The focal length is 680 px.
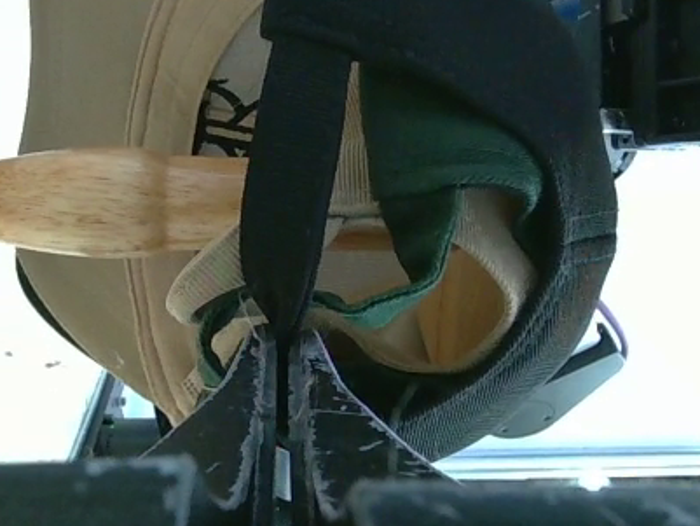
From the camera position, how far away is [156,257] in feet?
0.673

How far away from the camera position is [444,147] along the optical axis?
0.150 meters

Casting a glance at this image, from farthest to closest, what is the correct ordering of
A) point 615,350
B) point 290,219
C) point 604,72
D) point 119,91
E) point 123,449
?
point 123,449 → point 615,350 → point 604,72 → point 119,91 → point 290,219

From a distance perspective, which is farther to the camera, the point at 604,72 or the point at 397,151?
the point at 604,72

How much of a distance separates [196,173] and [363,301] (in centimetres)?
7.0

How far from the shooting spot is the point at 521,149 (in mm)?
157

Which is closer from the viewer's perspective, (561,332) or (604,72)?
(561,332)

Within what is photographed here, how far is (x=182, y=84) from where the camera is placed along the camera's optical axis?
19.5 centimetres

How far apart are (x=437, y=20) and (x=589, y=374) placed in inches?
17.10

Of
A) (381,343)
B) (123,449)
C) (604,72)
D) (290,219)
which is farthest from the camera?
(123,449)

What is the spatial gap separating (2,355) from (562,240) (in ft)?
1.074

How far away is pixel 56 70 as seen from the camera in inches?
9.05

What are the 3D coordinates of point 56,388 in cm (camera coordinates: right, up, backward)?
(-21.8, -9.4, -48.9)

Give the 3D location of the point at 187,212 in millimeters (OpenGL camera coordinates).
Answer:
(-47, 15, -194)

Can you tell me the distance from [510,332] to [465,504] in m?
0.143

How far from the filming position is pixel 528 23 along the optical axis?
162 millimetres

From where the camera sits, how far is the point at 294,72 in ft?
0.445

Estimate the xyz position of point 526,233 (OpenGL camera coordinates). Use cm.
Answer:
(4.2, 0.7, -16.8)

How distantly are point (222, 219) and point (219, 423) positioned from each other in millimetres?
113

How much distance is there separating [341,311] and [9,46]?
322 mm

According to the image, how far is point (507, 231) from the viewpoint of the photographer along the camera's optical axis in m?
0.165

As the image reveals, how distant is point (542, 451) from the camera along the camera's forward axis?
107.5 centimetres
